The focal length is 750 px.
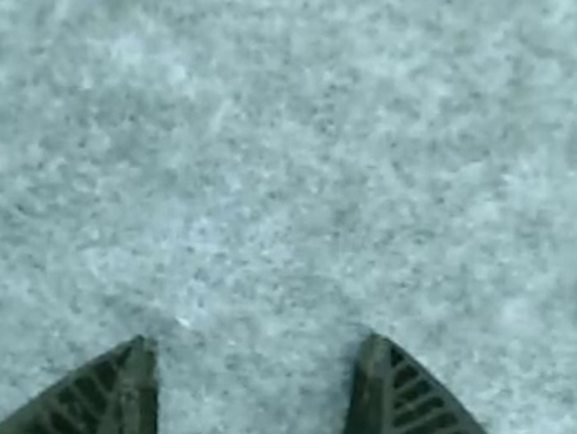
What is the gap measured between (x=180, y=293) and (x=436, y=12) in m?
0.059

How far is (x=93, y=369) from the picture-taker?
0.104m

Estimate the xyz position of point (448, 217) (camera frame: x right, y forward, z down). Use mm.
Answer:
(25, 124, 0)

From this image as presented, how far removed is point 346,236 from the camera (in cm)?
12.1

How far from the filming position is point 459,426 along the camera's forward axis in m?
0.100

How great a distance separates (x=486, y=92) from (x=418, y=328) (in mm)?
39

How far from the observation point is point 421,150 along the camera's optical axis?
4.80 inches

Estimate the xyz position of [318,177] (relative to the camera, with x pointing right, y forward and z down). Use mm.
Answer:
(5, 119, -6)

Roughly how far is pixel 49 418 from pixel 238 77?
0.057 metres

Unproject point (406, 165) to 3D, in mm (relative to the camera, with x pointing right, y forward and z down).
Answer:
(19, 122, -8)

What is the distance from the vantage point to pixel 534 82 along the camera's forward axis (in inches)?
4.90

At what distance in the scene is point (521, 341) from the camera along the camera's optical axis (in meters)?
0.128

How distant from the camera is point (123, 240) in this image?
0.372ft

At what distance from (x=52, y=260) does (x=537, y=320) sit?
0.260ft

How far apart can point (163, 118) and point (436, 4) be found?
0.046 m

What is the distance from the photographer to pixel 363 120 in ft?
0.392

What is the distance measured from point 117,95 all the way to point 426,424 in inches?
2.52

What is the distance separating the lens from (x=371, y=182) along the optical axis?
0.121 meters
